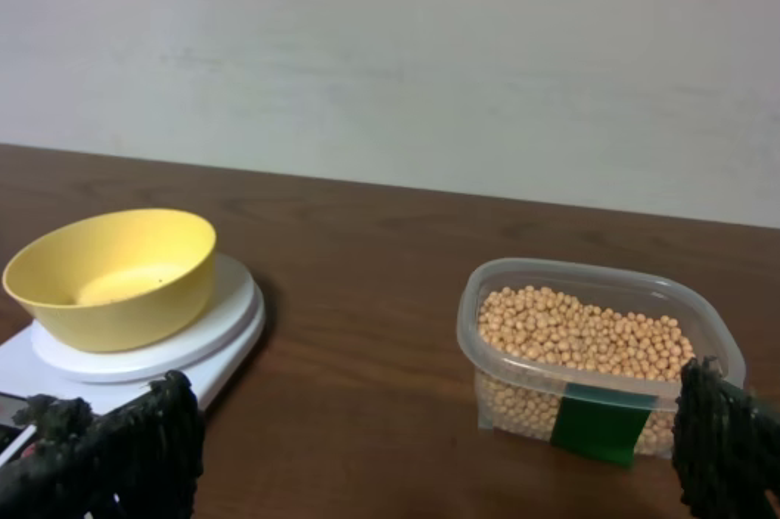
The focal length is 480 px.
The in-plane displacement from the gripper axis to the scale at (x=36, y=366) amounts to 249 mm left and 119 mm down.
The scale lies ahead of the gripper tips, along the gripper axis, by 168 mm.
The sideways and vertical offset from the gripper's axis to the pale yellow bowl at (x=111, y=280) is 231 mm left and 90 mm down.
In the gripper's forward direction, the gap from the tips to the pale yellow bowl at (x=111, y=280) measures 229 mm.
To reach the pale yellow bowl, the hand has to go left.
